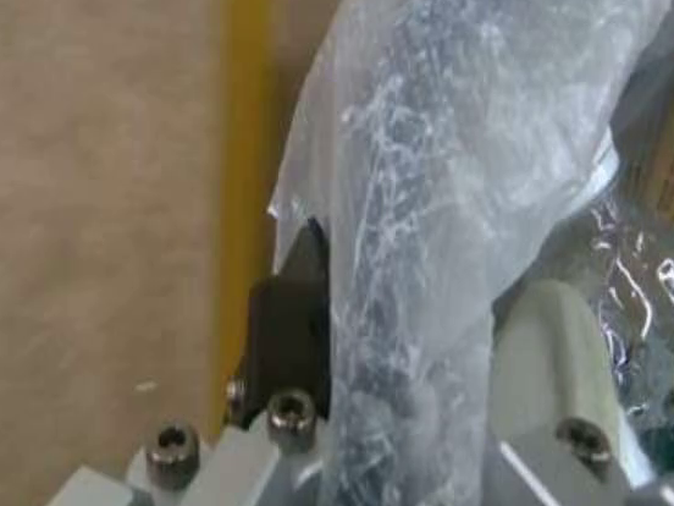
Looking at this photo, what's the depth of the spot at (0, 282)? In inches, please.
about 19.0 in

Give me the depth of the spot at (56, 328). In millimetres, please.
about 472 mm

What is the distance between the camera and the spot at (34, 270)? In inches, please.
about 19.5 in

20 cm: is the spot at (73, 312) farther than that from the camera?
yes

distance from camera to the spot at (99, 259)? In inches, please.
about 20.2 in

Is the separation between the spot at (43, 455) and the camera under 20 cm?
no

